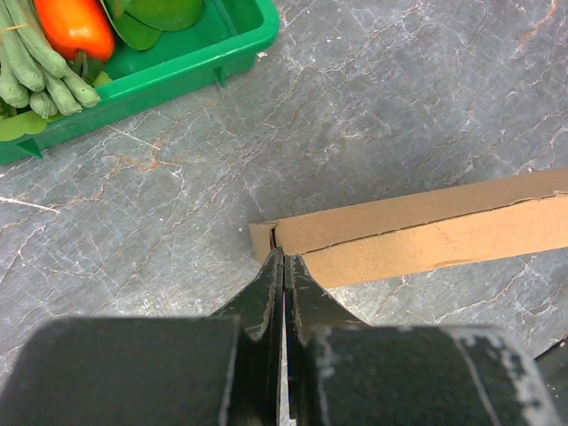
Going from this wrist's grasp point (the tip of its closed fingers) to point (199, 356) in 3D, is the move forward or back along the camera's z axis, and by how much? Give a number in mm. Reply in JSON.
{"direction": "back", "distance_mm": 117}

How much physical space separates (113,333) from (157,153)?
0.892ft

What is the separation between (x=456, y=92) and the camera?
335 millimetres

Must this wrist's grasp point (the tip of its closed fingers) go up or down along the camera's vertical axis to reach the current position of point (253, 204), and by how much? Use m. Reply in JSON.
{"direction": "up", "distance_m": 0.027}

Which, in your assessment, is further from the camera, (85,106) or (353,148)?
(353,148)

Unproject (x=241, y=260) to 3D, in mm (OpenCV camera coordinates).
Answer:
(-39, 38, 282)

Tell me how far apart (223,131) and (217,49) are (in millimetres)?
72

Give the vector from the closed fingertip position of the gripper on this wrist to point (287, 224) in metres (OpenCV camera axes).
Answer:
(0.002, -0.015, 0.009)

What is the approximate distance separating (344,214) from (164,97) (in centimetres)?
19.2

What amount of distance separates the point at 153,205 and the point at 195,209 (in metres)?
0.033

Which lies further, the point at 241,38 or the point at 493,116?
the point at 493,116

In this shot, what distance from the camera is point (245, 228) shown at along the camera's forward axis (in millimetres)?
286

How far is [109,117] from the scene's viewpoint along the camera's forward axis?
0.265m

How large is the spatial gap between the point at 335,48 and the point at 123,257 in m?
0.258

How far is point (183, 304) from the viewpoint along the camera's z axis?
0.887 ft

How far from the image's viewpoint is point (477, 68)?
0.342 meters

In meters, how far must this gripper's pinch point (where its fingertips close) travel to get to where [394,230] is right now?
0.050

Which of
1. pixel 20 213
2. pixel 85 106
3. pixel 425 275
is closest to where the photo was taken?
pixel 85 106

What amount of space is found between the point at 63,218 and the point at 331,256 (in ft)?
0.738

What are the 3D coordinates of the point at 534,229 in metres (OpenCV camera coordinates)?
(0.120, 0.008, 0.169)

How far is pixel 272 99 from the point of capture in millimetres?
304

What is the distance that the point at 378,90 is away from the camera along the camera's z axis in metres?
0.321

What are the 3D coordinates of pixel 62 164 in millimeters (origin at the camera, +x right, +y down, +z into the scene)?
(-178, -39, 270)

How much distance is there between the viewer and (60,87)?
19.6cm

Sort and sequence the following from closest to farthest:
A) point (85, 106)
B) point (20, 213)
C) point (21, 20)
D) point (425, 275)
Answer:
point (85, 106), point (21, 20), point (20, 213), point (425, 275)

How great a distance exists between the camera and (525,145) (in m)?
0.339

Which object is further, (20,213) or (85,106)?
(20,213)
